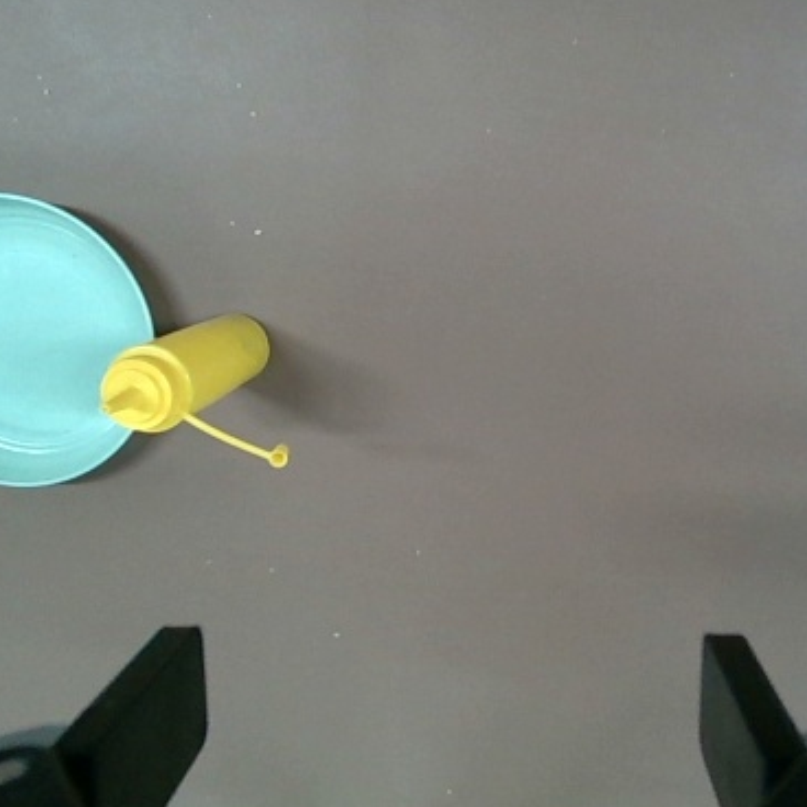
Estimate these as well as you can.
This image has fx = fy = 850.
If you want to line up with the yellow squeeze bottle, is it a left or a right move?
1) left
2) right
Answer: 1
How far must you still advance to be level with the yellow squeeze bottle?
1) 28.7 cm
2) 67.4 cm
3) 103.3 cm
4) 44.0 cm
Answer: 1
